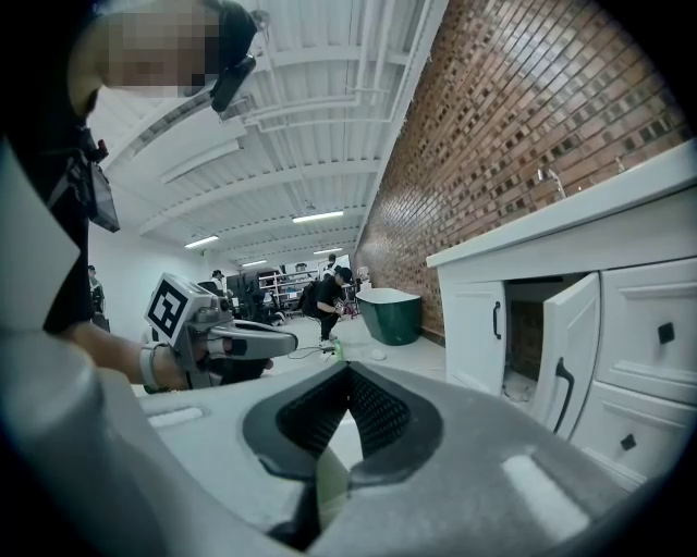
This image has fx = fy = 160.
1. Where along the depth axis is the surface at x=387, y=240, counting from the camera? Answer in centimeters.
283.2cm.
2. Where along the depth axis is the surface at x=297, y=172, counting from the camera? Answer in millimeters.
2562mm.
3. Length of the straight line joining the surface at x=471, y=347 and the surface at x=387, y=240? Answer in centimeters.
248.4cm.
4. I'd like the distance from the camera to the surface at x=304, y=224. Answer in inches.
192.7in.
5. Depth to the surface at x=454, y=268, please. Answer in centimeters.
61.1cm.
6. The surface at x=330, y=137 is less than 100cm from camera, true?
Nope.
